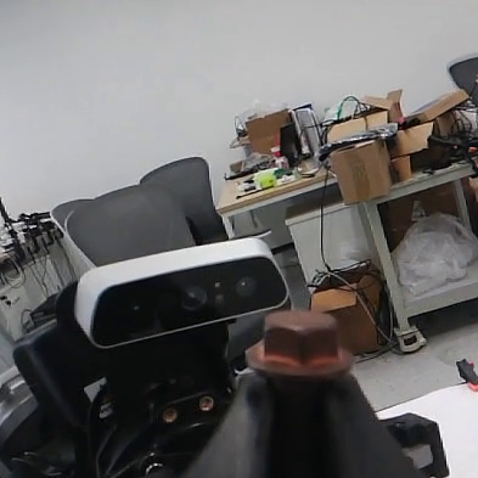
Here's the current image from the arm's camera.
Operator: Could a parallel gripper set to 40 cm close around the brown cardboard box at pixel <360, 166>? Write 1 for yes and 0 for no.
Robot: 1
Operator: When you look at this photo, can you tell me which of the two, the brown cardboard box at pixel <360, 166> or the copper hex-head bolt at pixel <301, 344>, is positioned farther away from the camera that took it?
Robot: brown cardboard box
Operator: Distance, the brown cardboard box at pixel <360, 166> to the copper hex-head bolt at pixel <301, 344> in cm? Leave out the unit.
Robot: 202.6
